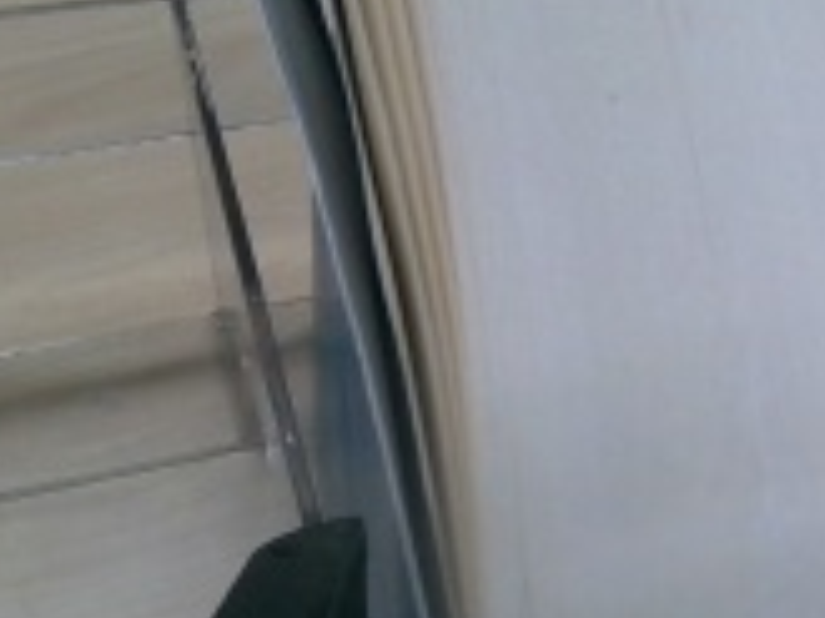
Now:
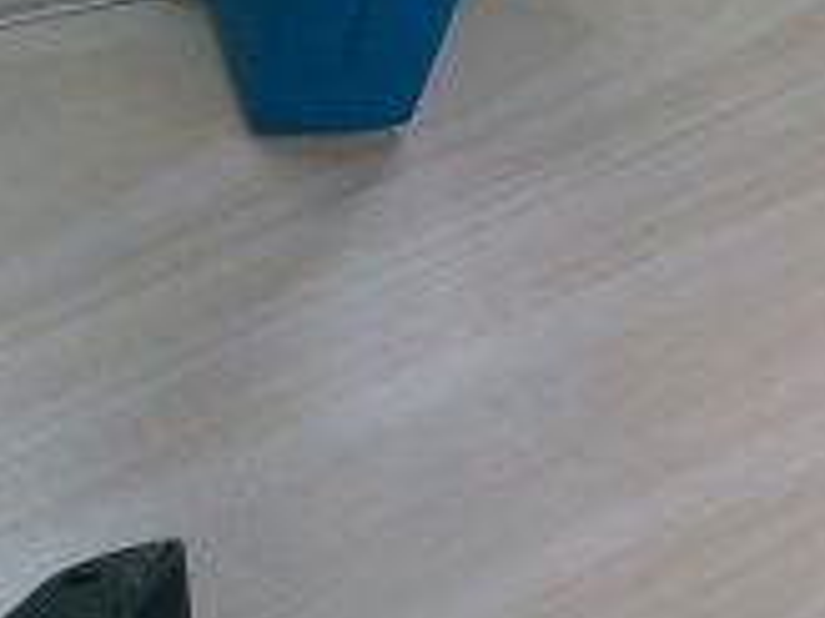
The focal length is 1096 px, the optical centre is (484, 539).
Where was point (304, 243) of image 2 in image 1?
out of view
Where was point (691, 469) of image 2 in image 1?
out of view
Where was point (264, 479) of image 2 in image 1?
out of view
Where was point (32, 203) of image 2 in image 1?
out of view
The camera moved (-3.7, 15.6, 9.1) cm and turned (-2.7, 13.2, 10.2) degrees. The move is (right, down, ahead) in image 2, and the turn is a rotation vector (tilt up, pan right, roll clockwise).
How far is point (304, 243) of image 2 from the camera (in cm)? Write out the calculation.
In image 1: out of view, so can't triangulate
Depth ≈ 17.9 cm
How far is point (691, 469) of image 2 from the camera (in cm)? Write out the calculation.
In image 1: out of view, so can't triangulate
Depth ≈ 19.1 cm
